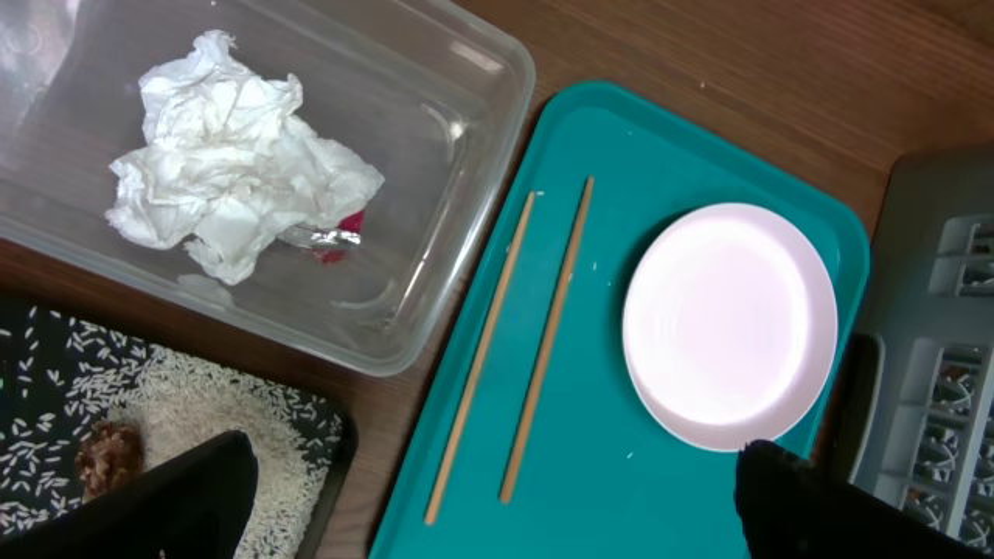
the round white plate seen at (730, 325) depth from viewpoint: 39.5 centimeters
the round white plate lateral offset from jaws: right by 18.2 centimeters
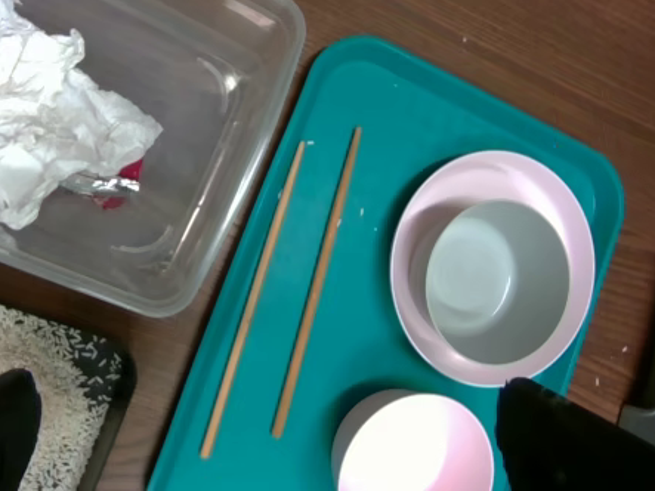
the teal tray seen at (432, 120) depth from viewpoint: 38.9 centimeters
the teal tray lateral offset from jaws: right by 13.2 centimeters
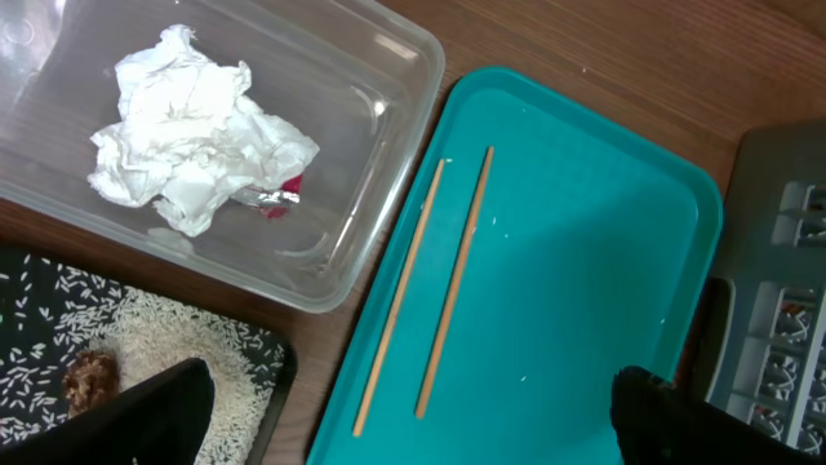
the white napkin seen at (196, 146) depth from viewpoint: 27.2 centimeters
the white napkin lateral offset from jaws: left by 14.2 centimeters
